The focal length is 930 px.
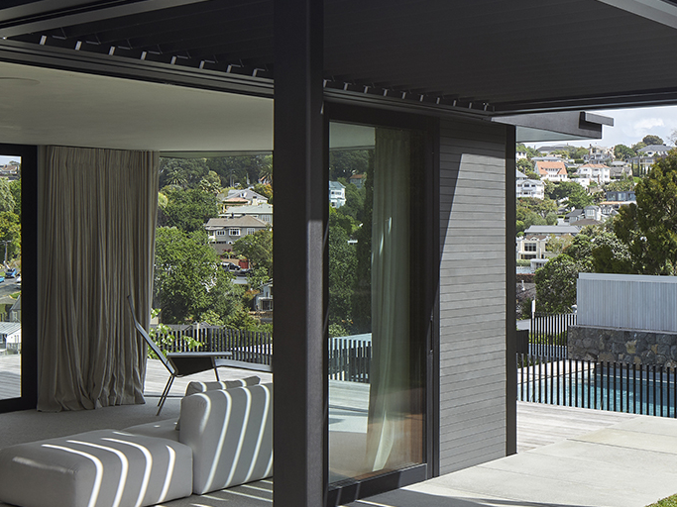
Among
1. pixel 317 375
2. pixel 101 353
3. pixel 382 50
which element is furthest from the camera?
pixel 101 353

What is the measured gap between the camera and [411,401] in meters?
6.85

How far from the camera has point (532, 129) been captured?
7690mm

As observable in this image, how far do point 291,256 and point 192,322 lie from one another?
94.2 feet

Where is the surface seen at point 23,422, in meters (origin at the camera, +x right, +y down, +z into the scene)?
(-3.07, 1.66, 9.41)

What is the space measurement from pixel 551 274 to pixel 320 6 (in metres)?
36.0

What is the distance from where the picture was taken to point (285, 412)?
9.96 ft

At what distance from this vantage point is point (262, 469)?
272 inches

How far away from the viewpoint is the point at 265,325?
3425cm

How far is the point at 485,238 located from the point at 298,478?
15.6ft

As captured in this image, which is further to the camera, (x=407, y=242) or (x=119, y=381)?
(x=119, y=381)

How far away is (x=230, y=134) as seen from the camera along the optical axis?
9469 mm

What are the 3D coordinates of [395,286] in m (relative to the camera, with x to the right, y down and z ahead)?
(0.42, 0.24, 6.75)

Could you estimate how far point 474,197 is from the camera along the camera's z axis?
7377 millimetres

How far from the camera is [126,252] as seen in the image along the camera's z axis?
10763 millimetres

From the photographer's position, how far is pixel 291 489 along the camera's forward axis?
9.94 ft

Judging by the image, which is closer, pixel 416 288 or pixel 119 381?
pixel 416 288

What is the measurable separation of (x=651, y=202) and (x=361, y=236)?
25880mm

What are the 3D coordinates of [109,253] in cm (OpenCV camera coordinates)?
(-252, 1, 1060)

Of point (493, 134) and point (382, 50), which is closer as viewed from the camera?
point (382, 50)

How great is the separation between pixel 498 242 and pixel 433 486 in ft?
7.00

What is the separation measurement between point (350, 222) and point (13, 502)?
2.89 meters

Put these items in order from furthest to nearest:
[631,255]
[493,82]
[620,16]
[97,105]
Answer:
[631,255], [97,105], [493,82], [620,16]
